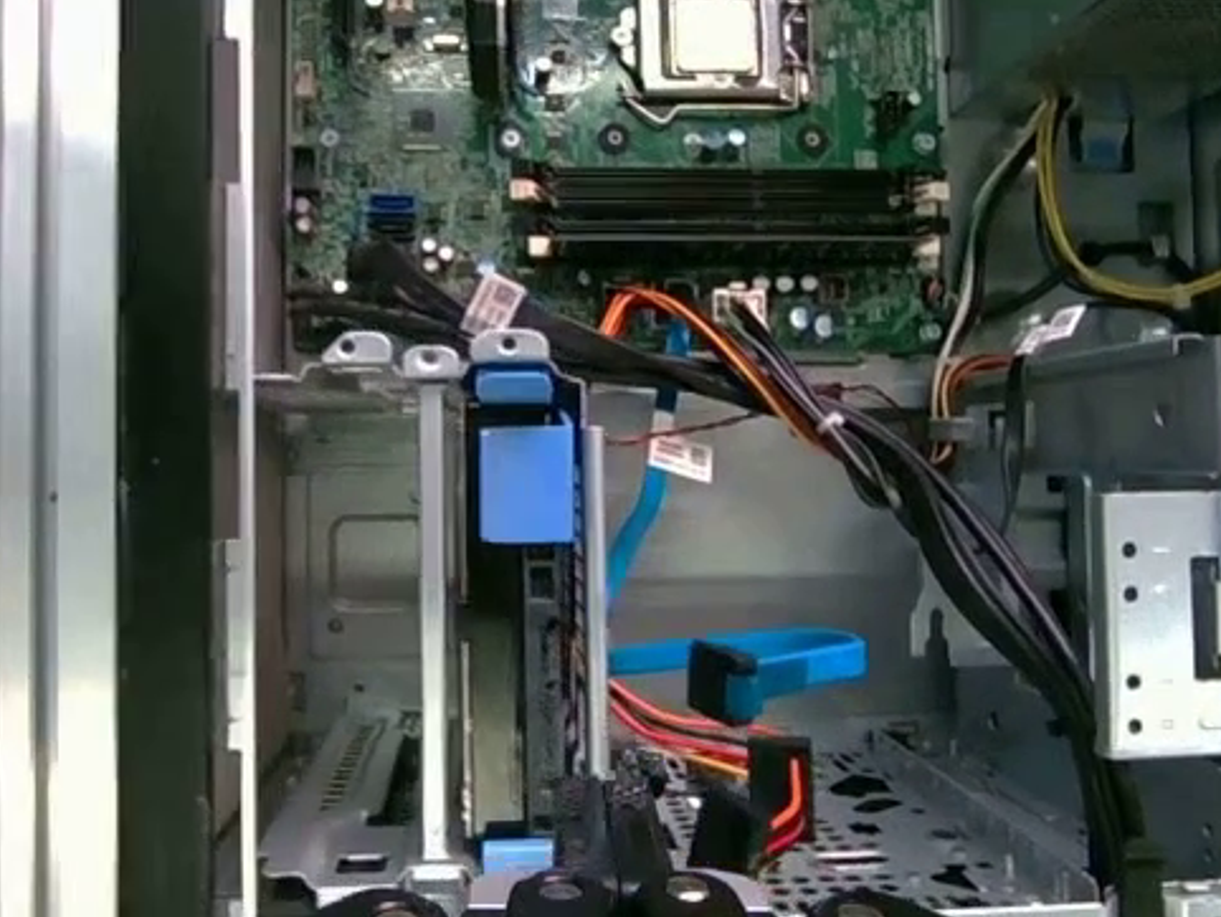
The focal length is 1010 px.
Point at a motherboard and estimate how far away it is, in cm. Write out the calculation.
Position in the image: (621, 46)
Opposite edges: (292, 82), (936, 82)
Apparent span = 936 - 292 = 644 px
Actual span ≈ 24.2 cm
Depth = focal length * actual span / apparent span = 1010 * 24.2 / 644 = 38.0 cm
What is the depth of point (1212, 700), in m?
0.228
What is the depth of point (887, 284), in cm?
37.8
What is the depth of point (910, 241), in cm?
35.4
